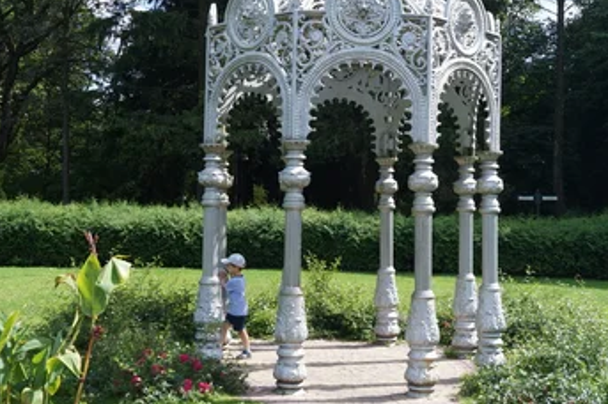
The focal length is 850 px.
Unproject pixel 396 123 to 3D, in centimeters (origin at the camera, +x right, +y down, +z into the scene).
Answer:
(127, -109, 1168)

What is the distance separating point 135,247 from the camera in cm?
2201

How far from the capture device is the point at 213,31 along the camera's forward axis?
9.32 meters

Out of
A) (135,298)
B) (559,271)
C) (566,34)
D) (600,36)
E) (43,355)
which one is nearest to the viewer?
(43,355)

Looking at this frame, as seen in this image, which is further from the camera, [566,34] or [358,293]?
[566,34]

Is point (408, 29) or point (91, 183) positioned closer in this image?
point (408, 29)

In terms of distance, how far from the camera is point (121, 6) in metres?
30.2

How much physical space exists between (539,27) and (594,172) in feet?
20.7

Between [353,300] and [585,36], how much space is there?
21.0 metres

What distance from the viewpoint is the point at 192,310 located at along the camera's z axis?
35.0 feet

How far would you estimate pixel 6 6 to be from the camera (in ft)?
117

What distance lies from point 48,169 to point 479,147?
3023 centimetres

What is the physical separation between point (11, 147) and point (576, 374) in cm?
3429

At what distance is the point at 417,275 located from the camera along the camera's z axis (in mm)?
8610

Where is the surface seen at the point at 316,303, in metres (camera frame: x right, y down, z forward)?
(0.18, 1.45, 12.19)

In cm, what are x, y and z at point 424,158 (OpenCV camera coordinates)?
(121, -44, 856)

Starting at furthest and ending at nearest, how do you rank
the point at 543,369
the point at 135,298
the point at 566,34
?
the point at 566,34 > the point at 135,298 > the point at 543,369

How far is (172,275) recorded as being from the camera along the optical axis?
770 inches

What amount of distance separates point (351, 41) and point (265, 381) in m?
3.58

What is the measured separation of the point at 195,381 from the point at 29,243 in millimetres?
15709

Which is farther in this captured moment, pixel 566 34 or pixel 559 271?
pixel 566 34

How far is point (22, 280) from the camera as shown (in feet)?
60.4

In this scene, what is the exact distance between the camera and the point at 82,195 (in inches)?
1285
